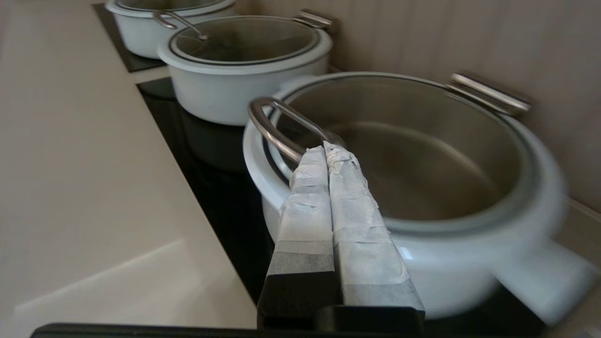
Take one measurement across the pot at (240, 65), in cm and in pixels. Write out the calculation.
True size ≈ 33.2 cm
Edges: (175, 93), (324, 30)
Apparent size = √((324 - 175)² + (93 - 30)²) = 162 px
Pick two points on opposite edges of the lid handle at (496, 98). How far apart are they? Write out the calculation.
True size ≈ 11.1 cm
Edges: (451, 79), (527, 111)
Apparent size = √((527 - 451)² + (111 - 79)²) = 82 px
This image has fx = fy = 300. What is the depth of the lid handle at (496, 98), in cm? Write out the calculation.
Distance = focal length · true size / apparent size = 300 · 11.1 / 82 = 40.6 cm
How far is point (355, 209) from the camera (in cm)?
8.5
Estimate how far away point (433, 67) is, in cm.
52.3
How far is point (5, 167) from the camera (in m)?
0.472
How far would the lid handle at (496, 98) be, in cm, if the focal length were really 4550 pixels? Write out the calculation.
Distance = focal length · true size / apparent size = 4550 · 11.1 / 82 = 615.9 cm
